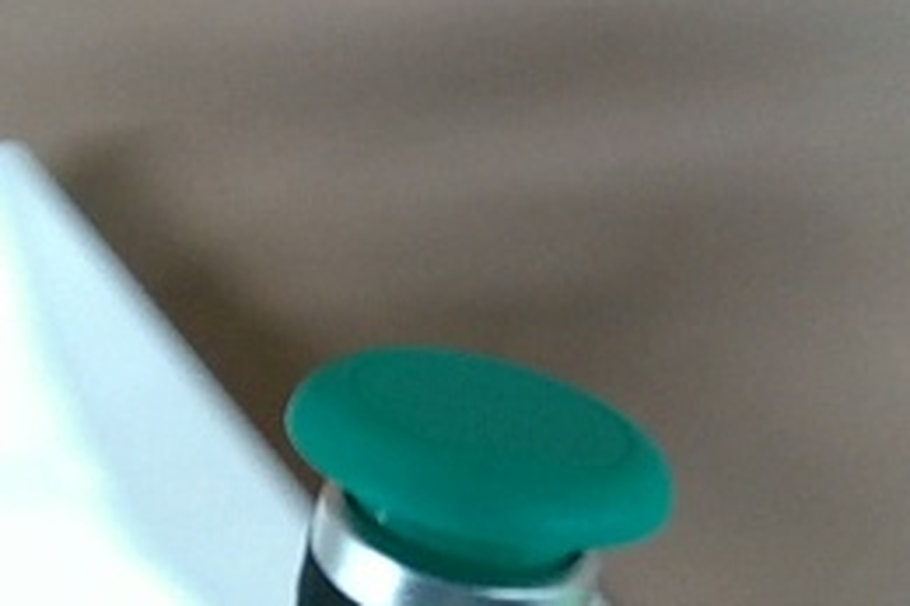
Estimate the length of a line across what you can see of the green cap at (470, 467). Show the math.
Real span: about 3.7 cm
Edges: (288, 422), (665, 516)
Span in the image = sqrt((665 - 288)^2 + (516 - 422)^2) = 389 px
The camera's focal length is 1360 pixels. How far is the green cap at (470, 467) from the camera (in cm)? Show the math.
Depth = focal length * real span / span in the image = 1360 * 3.7 / 389 = 12.9 cm
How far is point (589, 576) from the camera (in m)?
0.13
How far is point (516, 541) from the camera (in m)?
0.12
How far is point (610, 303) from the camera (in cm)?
37.5
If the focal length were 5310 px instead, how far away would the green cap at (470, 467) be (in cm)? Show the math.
Depth = focal length * real span / span in the image = 5310 * 3.7 / 389 = 50.5 cm
